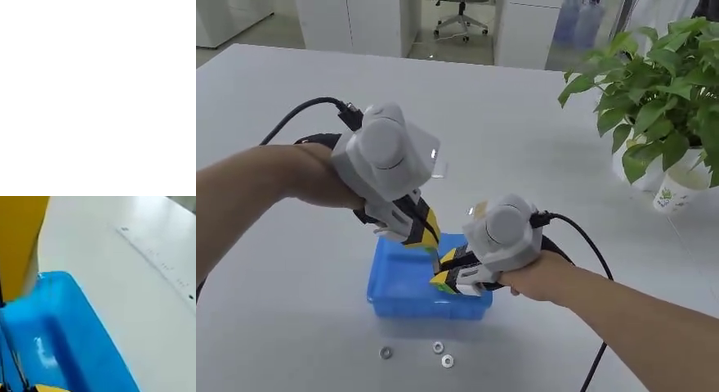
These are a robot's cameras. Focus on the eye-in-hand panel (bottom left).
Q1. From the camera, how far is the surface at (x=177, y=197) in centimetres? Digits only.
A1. 272.2

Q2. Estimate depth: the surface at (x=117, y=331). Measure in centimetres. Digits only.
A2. 22.3

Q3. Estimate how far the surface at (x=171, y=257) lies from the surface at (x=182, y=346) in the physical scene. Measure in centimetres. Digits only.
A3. 21.4

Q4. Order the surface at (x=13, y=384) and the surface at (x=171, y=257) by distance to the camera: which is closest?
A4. surface at (x=13, y=384)

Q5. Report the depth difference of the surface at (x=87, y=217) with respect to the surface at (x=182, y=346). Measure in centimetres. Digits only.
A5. 19.7

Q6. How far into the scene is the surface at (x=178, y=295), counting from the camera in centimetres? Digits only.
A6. 31.0

